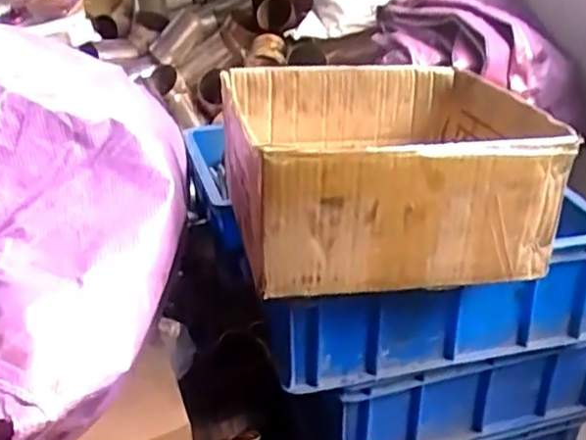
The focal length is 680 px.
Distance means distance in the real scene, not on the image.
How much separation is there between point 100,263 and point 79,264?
17mm

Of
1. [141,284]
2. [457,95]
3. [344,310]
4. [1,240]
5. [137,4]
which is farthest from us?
[137,4]

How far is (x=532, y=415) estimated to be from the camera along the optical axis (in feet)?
2.86

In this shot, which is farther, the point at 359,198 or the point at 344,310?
the point at 344,310

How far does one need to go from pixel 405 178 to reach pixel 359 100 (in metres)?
0.27

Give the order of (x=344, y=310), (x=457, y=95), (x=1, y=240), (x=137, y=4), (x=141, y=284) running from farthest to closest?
(x=137, y=4)
(x=457, y=95)
(x=344, y=310)
(x=1, y=240)
(x=141, y=284)

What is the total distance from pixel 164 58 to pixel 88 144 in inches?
35.91

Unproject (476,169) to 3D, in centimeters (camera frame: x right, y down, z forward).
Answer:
(15.8, -4.4, 58.4)

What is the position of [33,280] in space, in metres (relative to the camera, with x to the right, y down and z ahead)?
(-0.198, 0.046, 0.521)

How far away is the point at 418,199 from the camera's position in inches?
23.18

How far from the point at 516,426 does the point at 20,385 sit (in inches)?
26.36

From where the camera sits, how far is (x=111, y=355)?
471mm

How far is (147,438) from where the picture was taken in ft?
2.46

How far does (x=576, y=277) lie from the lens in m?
0.76

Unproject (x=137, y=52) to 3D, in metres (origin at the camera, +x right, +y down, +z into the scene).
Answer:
(-0.369, -0.398, 1.622)

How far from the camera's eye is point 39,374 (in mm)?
432

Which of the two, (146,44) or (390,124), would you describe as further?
(146,44)

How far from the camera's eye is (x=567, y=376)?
85.8 cm

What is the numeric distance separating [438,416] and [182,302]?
0.46 meters

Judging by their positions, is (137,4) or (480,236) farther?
(137,4)

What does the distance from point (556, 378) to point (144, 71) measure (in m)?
1.12

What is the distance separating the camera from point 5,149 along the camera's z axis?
65.2cm

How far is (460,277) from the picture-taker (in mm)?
635
